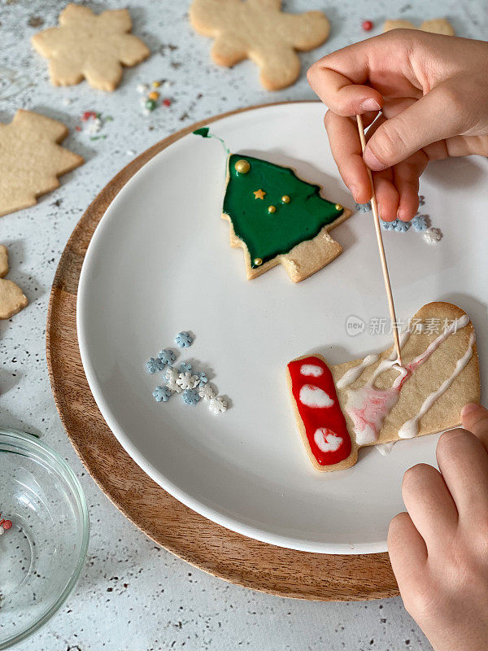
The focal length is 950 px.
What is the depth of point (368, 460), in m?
0.509
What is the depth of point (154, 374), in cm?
53.0
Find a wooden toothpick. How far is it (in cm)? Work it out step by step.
Pixel: (381, 247)
Endpoints: (359, 115), (400, 364)
Size in the image = sqrt((400 - 359)**2 + (364 - 115)**2) = 252 px
Physical size ~ 14.0 cm
Distance from the camera = focal length * physical size / size in the image = 950 * 14.0 / 252 = 52.8 cm
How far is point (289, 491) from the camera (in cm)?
50.4
